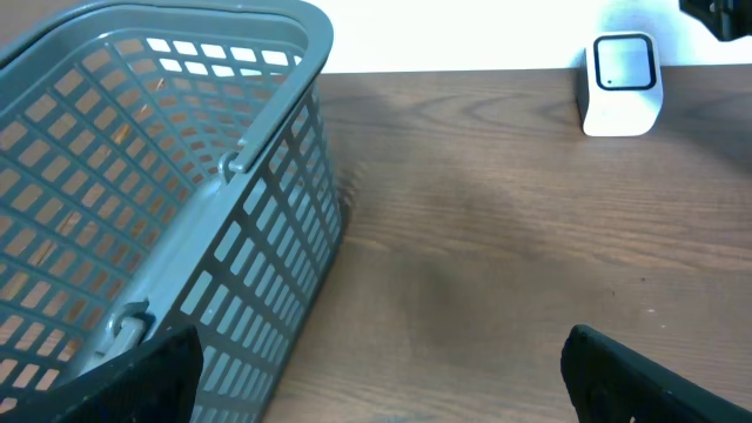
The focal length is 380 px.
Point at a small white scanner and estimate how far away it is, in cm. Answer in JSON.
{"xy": [619, 84], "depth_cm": 49.2}
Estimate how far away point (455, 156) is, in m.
0.55
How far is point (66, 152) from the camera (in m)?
0.38
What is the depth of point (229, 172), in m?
0.22
